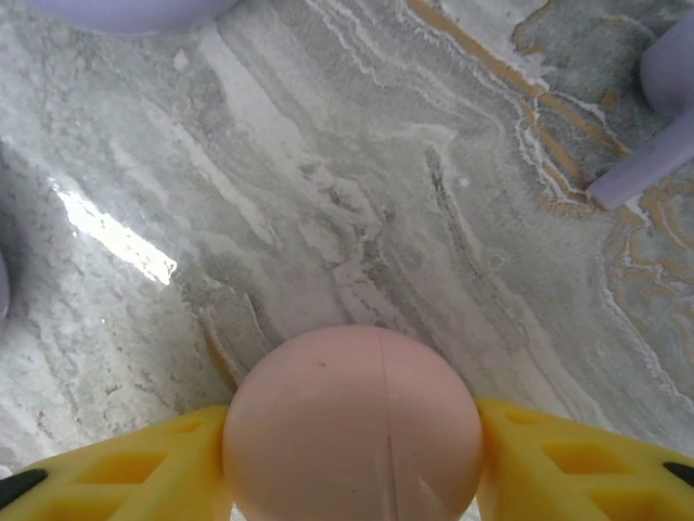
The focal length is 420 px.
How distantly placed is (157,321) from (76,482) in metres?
0.031

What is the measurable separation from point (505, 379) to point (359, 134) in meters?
0.060

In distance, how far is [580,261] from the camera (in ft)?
0.273

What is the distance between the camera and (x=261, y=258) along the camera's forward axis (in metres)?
0.081

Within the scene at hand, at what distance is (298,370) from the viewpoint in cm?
7.3

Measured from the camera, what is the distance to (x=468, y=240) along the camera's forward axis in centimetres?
8.1

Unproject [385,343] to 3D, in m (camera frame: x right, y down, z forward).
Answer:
(0.007, 0.015, 0.076)

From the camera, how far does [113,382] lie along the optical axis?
89 millimetres

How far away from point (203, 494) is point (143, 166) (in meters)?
0.058

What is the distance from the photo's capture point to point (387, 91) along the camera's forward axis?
7.2cm

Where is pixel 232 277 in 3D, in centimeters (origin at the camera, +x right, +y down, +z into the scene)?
(-2.3, 0.3, 8.2)

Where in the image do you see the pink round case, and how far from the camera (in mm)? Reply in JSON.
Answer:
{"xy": [352, 434], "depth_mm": 70}

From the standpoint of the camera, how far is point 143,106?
72 mm

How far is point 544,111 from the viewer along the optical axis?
0.074m

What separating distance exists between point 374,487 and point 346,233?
0.044 meters

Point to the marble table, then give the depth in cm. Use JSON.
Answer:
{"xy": [114, 233], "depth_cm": 7.9}
